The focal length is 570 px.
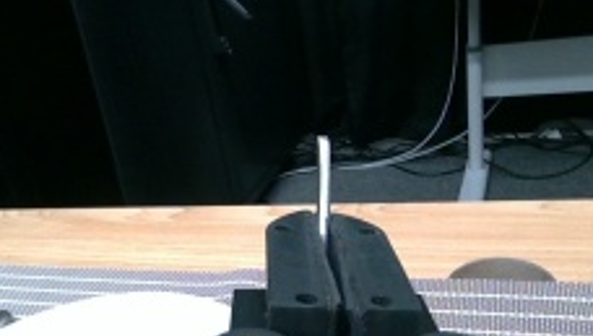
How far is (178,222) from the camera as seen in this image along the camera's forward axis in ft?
1.286

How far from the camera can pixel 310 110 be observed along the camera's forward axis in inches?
82.32

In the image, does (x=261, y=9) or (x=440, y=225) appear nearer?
(x=440, y=225)

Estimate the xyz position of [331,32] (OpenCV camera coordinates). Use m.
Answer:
(0.115, -0.449, 1.961)

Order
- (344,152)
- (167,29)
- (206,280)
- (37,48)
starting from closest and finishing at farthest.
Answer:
1. (206,280)
2. (37,48)
3. (167,29)
4. (344,152)

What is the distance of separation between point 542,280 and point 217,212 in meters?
0.214

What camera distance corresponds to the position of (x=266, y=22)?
1.786 m

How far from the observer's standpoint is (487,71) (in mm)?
1599

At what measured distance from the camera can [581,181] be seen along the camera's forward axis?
5.170 ft

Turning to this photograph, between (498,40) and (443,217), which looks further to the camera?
(498,40)

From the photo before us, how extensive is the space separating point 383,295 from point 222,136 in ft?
4.692

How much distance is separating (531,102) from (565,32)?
28.4 centimetres

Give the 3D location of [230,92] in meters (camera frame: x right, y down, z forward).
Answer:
(-0.178, -0.197, 1.521)

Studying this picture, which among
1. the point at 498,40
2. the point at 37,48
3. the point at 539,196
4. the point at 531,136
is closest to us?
the point at 37,48

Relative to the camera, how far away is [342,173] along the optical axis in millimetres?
1906

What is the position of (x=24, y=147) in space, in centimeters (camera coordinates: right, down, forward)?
(-67.9, -5.1, 139.1)

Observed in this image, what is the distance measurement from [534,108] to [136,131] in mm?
1269

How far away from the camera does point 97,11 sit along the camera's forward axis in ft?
4.269

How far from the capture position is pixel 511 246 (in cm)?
29.8

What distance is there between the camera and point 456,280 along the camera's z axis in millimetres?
278

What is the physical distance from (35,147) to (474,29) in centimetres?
116.4

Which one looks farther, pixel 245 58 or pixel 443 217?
pixel 245 58

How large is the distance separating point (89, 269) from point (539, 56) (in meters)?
1.471
